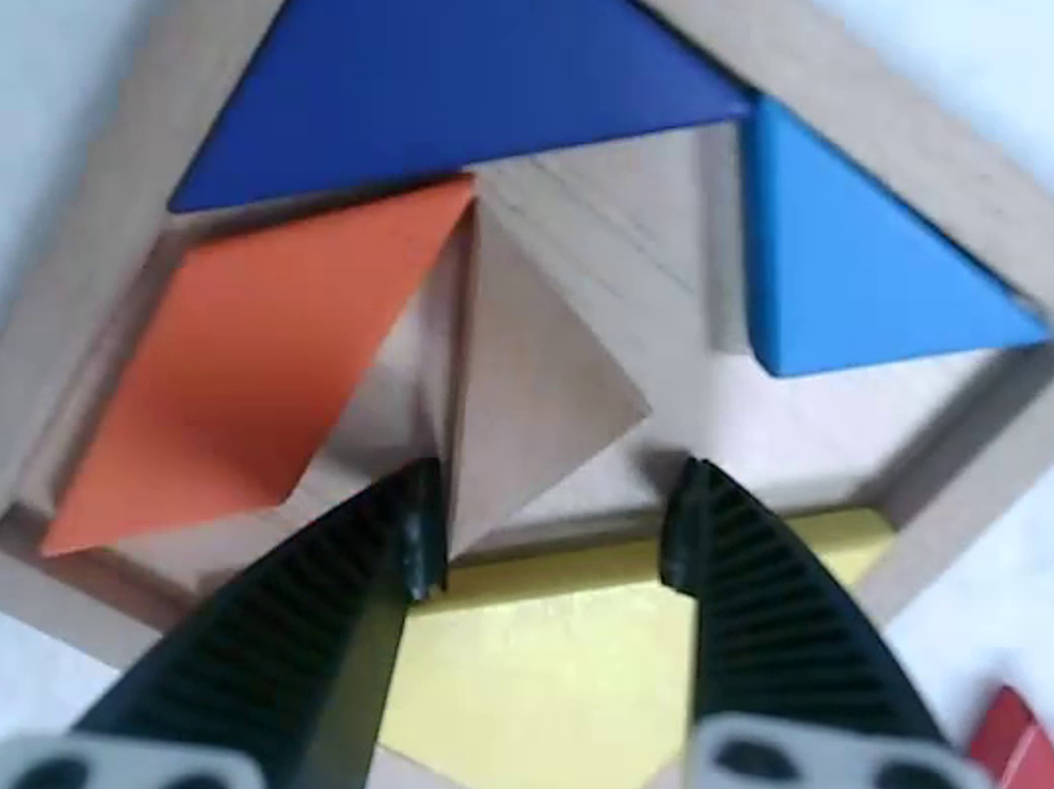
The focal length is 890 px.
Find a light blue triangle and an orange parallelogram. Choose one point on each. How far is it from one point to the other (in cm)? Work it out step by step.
Light blue triangle: at (851, 267), depth ≈ 10.9 cm
Orange parallelogram: at (259, 354), depth ≈ 11.3 cm
Difference in the image plane ≈ 7.4 cm
Depth difference = 11.3 − 10.9 = 0.4 cm
Distance = √(difference in the image plane² + depth difference²) = √(7.4² + 0.4²) = 7.4 cm
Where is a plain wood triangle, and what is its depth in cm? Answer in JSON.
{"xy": [526, 393], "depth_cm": 11.8}
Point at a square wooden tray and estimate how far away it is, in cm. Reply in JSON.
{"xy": [54, 411], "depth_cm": 11.8}
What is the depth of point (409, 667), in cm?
13.1
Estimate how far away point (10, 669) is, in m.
0.138
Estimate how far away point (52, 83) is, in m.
0.109
